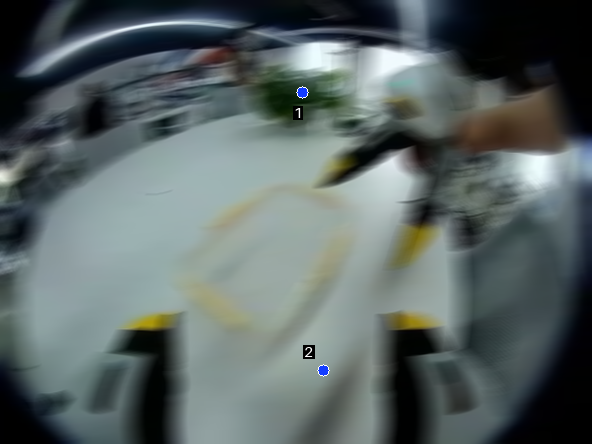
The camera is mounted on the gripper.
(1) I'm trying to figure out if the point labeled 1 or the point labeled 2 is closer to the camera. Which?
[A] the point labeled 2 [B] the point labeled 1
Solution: [A]
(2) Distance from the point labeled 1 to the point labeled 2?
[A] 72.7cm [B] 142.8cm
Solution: [A]
